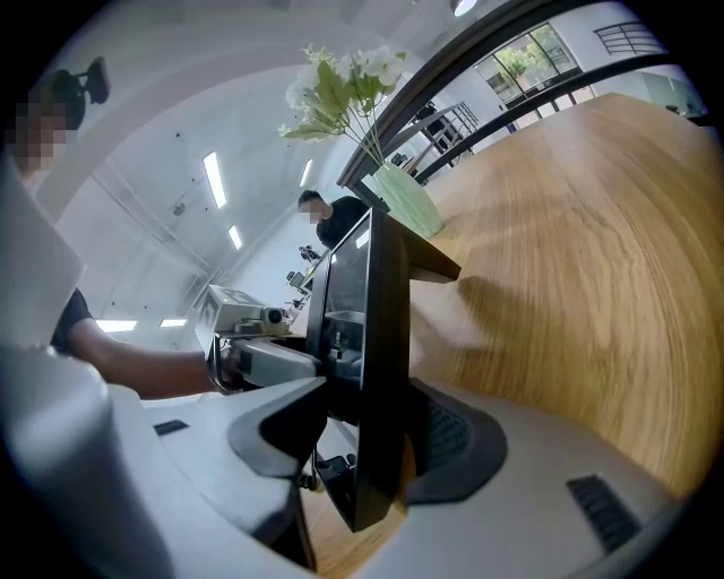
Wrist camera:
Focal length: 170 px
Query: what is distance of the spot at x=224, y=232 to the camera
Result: around 3509 mm
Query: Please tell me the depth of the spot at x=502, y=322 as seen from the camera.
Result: around 97 mm
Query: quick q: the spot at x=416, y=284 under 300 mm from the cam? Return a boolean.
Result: true
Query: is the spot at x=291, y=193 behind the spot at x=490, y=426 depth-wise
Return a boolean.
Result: true
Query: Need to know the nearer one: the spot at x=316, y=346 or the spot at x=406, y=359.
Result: the spot at x=406, y=359
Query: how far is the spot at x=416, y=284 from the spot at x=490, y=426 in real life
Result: around 177 mm
